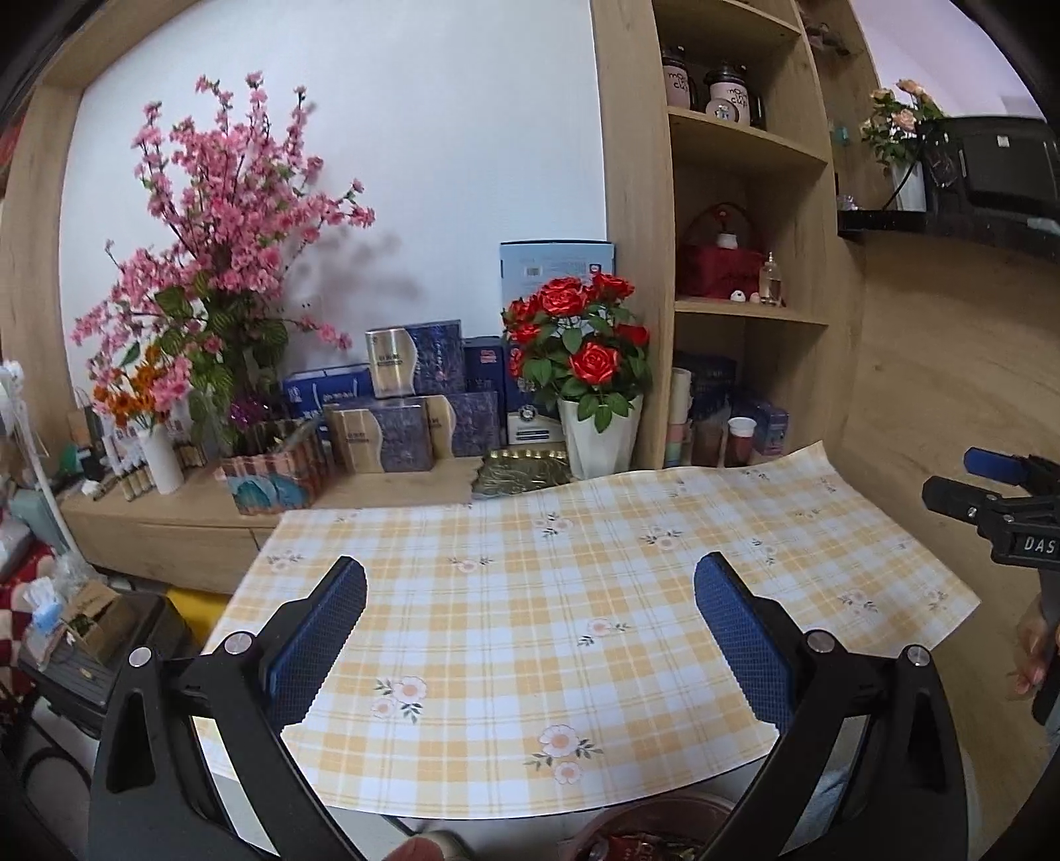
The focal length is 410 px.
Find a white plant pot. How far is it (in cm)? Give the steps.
Location: (594, 452)
Opposite edges: (565, 440), (635, 436)
Apparent span = sqrt((635 - 565)^2 + (440 - 436)^2) = 70 px
Actual span: about 14.1 cm
Distance = focal length * actual span / apparent span = 410 * 14.1 / 70 = 82.6 cm
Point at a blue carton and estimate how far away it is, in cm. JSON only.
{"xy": [483, 354], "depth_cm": 94.1}
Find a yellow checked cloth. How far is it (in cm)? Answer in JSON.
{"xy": [531, 659], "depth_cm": 42.6}
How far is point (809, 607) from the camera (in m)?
0.44
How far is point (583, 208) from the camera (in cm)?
91.8
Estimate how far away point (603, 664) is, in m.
0.41
